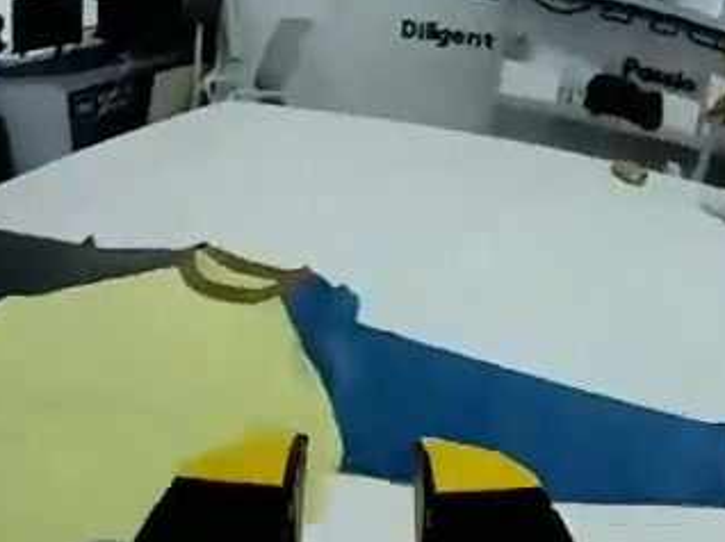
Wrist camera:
Which object, pixel x=14, y=317 or pixel x=283, y=37, has more distance to the camera?
(A) pixel x=14, y=317 (B) pixel x=283, y=37
=> B
Which object, pixel x=23, y=101 or pixel x=254, y=69, has more distance to the camera?
(A) pixel x=23, y=101 (B) pixel x=254, y=69
=> B
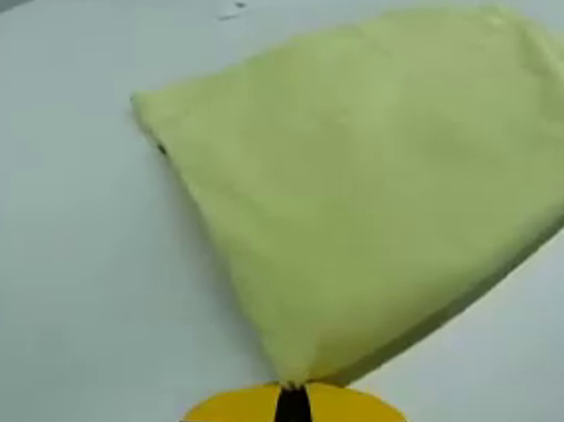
Which object, pixel x=154, y=118 or pixel x=443, y=419, has more distance to the camera?
(A) pixel x=443, y=419 (B) pixel x=154, y=118
=> B
Which object, pixel x=307, y=275 or pixel x=291, y=205, has more distance to the camera?
(A) pixel x=291, y=205 (B) pixel x=307, y=275
=> A
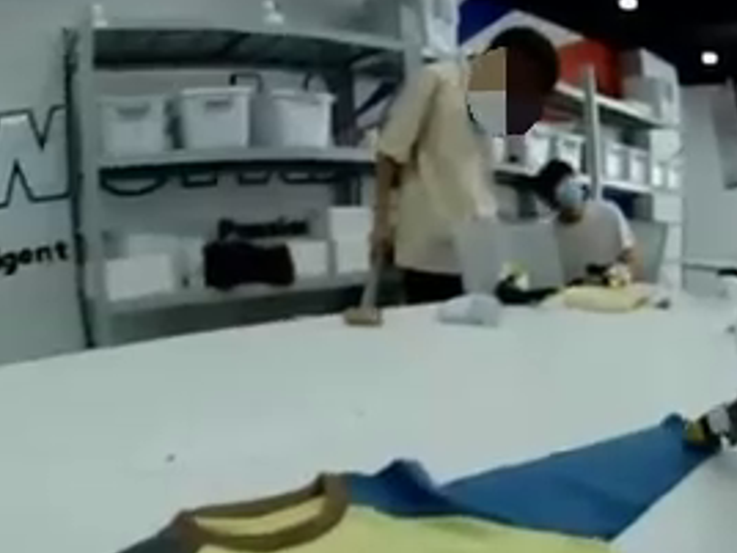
Which object, pixel x=279, y=202 or pixel x=578, y=408, has more distance to the camera?
(A) pixel x=578, y=408 (B) pixel x=279, y=202
=> B
Which object, pixel x=182, y=12 or pixel x=287, y=367, has more distance to the camera?
(A) pixel x=182, y=12 (B) pixel x=287, y=367
=> A
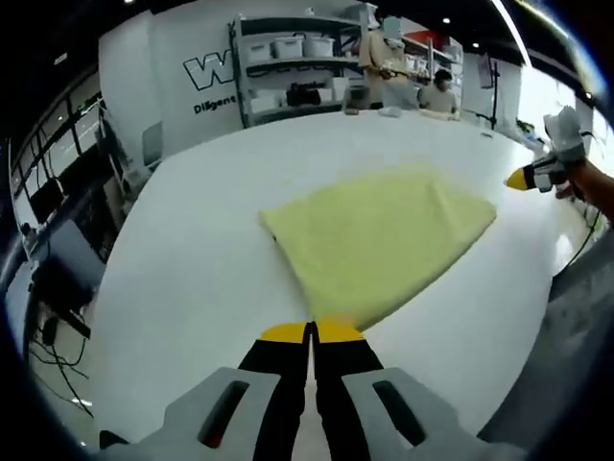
Which object, pixel x=347, y=211 or pixel x=320, y=89, has more distance to the camera?
(A) pixel x=320, y=89 (B) pixel x=347, y=211
=> A
Which object, pixel x=181, y=379 or pixel x=421, y=125, has more distance to the camera?
(A) pixel x=421, y=125 (B) pixel x=181, y=379
=> A
